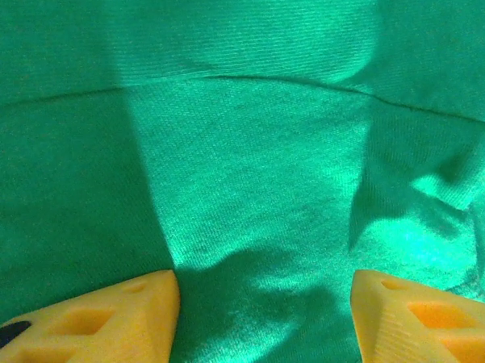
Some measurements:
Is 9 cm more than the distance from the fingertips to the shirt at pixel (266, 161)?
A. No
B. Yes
B. Yes

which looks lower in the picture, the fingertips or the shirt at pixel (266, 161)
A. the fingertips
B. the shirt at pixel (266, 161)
A. the fingertips

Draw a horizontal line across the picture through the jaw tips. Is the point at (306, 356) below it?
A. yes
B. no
A. yes

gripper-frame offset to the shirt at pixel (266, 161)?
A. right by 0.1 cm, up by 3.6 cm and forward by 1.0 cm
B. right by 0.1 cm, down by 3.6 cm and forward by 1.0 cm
A. right by 0.1 cm, up by 3.6 cm and forward by 1.0 cm

